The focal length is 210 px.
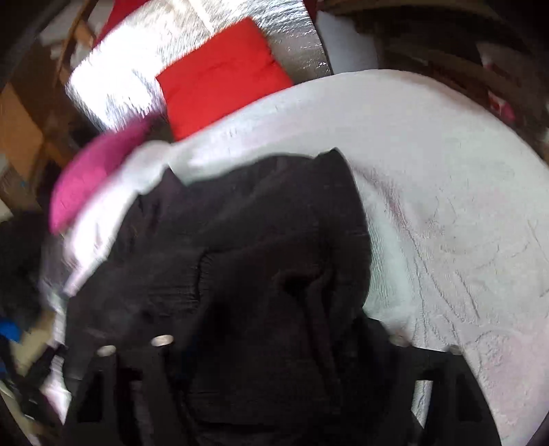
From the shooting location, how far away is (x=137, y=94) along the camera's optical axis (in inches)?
21.80

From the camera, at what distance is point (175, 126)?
524 millimetres

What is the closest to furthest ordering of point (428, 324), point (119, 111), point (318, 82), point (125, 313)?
point (428, 324) < point (125, 313) < point (318, 82) < point (119, 111)

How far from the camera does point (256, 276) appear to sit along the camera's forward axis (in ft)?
0.36

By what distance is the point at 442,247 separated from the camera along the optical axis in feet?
0.37

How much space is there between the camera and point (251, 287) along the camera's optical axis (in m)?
0.11

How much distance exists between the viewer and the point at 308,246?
109 mm

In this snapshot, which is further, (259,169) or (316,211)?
(259,169)

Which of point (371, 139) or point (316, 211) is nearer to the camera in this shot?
point (316, 211)

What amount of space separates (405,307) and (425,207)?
3.21 inches

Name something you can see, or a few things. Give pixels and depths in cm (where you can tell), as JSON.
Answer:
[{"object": "white bedspread", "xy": [446, 191], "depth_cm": 13.2}, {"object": "blurred black jacket", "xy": [247, 247]}]

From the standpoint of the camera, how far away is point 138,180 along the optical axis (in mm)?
403

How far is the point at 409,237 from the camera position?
129mm

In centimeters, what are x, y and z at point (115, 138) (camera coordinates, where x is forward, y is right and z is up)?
(43.2, -48.2, 30.4)

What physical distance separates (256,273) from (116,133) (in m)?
0.70

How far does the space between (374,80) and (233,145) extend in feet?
1.05

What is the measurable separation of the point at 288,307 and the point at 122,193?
49.9 centimetres

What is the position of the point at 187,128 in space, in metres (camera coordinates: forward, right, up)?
(0.509, -0.262, 0.328)
